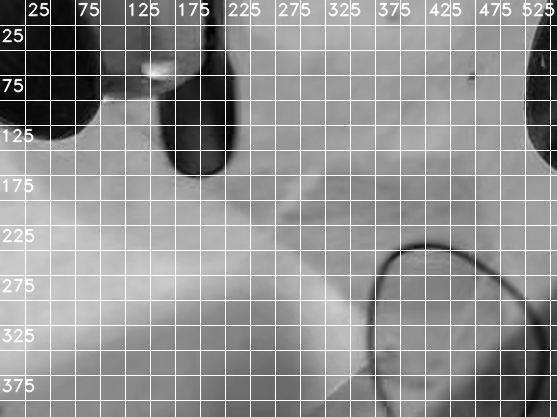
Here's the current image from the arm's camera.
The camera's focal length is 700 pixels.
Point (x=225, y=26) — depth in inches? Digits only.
24.6
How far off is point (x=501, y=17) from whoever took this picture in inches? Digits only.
24.3
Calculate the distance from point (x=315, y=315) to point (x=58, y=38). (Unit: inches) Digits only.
22.2
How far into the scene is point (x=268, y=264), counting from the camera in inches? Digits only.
25.1
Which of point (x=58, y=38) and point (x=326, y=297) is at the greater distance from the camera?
point (x=326, y=297)
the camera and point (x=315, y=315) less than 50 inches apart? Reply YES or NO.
YES.
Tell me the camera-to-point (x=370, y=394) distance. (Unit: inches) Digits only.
25.2
